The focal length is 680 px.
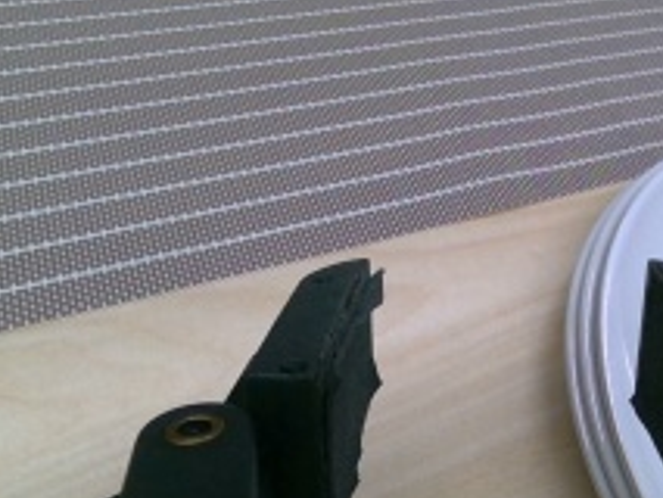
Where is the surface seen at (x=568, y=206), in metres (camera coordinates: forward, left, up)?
(0.220, -0.080, 0.014)

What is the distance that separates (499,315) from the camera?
19.4cm

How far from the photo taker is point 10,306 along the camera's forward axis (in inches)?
7.68

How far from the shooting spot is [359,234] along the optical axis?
0.693 feet

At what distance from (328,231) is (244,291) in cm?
3.2

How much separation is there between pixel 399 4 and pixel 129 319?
0.567 feet

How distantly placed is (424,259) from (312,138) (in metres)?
0.061

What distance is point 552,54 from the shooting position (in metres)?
0.270

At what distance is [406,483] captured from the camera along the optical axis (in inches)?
6.48

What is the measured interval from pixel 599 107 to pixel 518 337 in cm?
11.3

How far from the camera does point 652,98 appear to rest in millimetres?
256

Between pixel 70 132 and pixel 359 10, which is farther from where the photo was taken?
pixel 359 10

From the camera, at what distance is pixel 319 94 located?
24.9 cm

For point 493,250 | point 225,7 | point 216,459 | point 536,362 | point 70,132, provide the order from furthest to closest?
point 225,7, point 70,132, point 493,250, point 536,362, point 216,459

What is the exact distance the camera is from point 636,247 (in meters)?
0.182

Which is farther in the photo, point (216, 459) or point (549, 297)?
point (549, 297)

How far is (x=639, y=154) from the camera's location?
0.236m

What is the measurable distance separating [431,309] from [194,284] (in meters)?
0.067

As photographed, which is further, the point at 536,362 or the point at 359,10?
the point at 359,10

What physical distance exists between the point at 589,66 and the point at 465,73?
2.12 inches

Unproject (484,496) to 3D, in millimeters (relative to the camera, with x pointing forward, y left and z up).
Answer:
(162, -38, -62)

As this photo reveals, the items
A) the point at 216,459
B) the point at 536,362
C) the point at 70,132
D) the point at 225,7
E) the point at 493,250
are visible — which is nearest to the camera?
the point at 216,459

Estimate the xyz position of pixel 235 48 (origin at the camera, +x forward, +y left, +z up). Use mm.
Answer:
(263, 34, 74)
